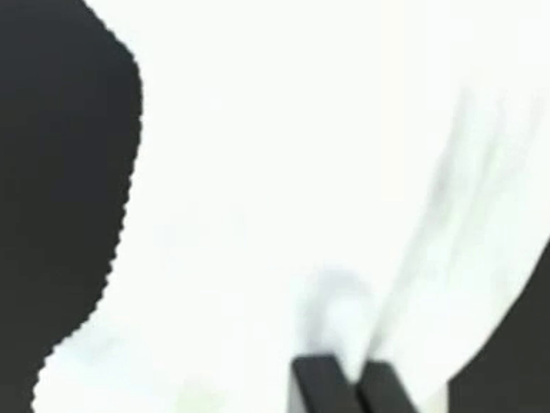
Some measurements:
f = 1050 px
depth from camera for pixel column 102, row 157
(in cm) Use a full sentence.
The estimated depth of pixel column 102, row 157 from the camera is 40.9 centimetres.
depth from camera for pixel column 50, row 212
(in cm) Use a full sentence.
The estimated depth of pixel column 50, row 212 from the camera is 41.8 centimetres.
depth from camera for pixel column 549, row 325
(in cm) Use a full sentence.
The estimated depth of pixel column 549, row 325 from the camera is 42.7 centimetres.
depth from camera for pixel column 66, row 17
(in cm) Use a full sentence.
The estimated depth of pixel column 66, row 17 from the camera is 39.1 centimetres.
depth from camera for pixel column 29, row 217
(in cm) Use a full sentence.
The estimated depth of pixel column 29, row 217 from the camera is 41.9 centimetres.
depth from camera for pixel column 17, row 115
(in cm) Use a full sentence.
The estimated depth of pixel column 17, row 115 from the camera is 40.4 centimetres.
